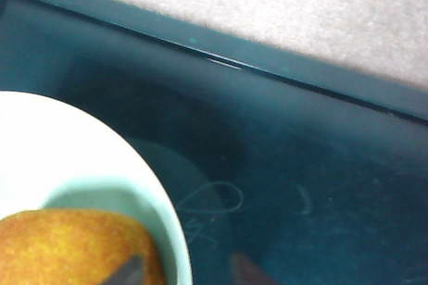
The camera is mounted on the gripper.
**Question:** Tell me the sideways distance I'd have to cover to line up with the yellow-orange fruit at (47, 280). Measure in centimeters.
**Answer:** 4.3 centimeters to the left, roughly.

